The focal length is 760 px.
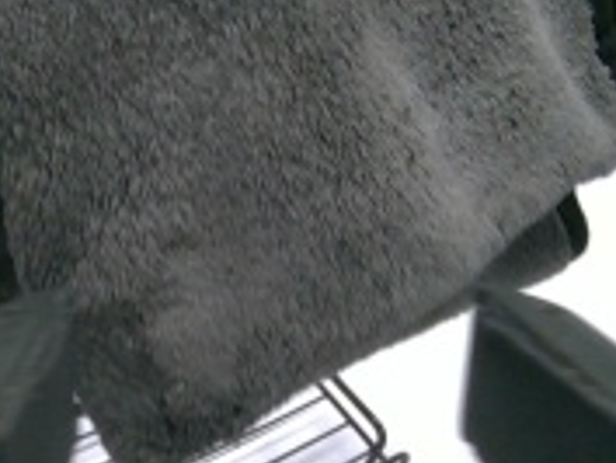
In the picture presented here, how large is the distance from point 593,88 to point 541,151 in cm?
2.4

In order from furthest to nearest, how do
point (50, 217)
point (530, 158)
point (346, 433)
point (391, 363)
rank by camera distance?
point (391, 363) → point (346, 433) → point (530, 158) → point (50, 217)

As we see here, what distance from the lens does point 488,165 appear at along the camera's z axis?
0.554 ft

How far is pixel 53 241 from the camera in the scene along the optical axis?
132 millimetres

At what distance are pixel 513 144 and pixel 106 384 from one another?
10.0cm

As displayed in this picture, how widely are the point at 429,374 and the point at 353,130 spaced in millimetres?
323

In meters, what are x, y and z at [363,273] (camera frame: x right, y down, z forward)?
(0.010, 0.008, 0.151)

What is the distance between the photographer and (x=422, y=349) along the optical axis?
1.536 feet

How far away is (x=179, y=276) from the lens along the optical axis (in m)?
0.140

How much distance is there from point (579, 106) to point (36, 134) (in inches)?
4.67

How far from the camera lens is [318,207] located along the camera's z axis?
150mm

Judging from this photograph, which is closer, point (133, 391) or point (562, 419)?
point (562, 419)

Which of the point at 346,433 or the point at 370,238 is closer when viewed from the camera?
the point at 370,238

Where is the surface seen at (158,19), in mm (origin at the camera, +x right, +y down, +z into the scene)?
(-28, -39, 142)

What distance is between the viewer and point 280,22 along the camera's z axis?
15.1 centimetres

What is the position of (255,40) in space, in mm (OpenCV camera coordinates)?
(-11, -36, 149)

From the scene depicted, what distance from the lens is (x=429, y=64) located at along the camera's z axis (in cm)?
16.4

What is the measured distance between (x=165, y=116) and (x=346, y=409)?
300 mm

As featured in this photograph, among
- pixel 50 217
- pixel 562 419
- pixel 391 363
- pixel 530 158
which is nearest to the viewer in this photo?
pixel 562 419

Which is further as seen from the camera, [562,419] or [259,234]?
[259,234]

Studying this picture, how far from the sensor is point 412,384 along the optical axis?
443mm

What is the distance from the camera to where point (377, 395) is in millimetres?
433

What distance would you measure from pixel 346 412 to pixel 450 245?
0.271 m
